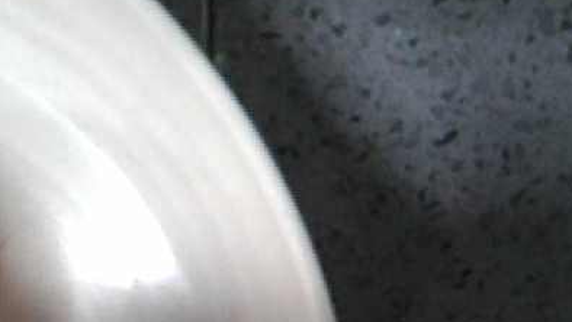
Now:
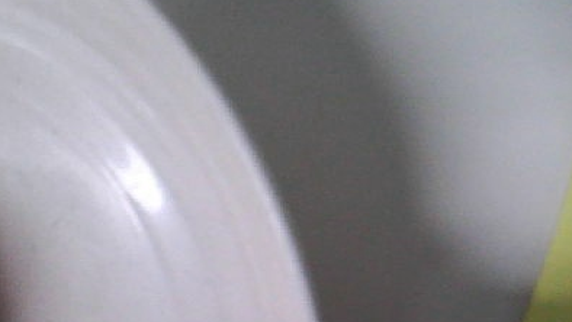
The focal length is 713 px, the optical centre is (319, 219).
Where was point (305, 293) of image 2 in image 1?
moved
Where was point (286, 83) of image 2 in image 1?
out of view
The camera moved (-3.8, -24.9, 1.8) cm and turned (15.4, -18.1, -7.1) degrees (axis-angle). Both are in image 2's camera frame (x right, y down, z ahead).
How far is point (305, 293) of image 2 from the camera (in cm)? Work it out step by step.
Same point in image 1: it moved, so can't triangulate
Depth by eye ≈ 11.8 cm
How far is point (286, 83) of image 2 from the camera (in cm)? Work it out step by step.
Same point in image 1: out of view, so can't triangulate
Depth by eye ≈ 16.8 cm
